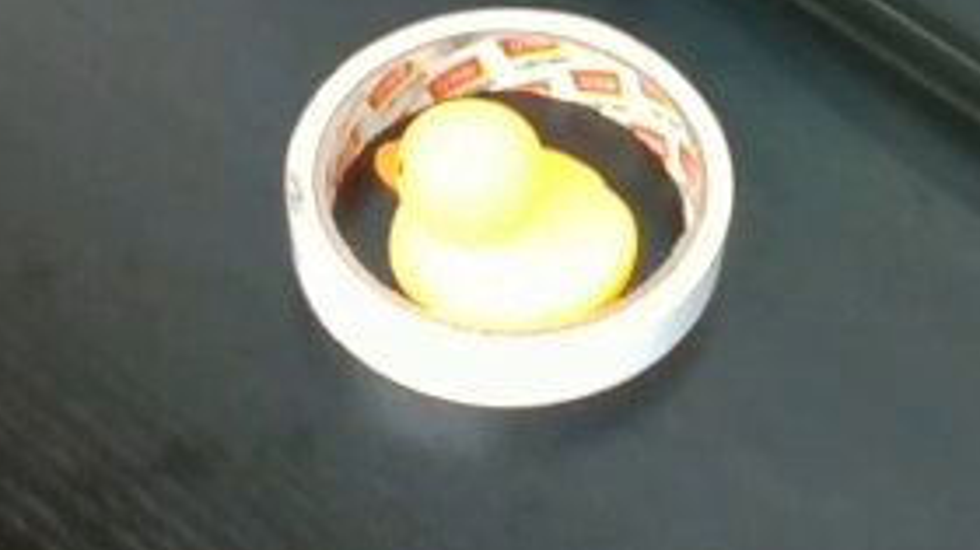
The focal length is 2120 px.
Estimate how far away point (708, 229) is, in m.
0.45
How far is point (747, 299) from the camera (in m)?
0.46
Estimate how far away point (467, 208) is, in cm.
42.3
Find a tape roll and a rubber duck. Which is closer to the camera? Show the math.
Tape roll: at (540, 50), depth ≈ 48.3 cm
Rubber duck: at (509, 239), depth ≈ 43.3 cm
Compare the depths: 43.3 < 48.3
Closer: rubber duck
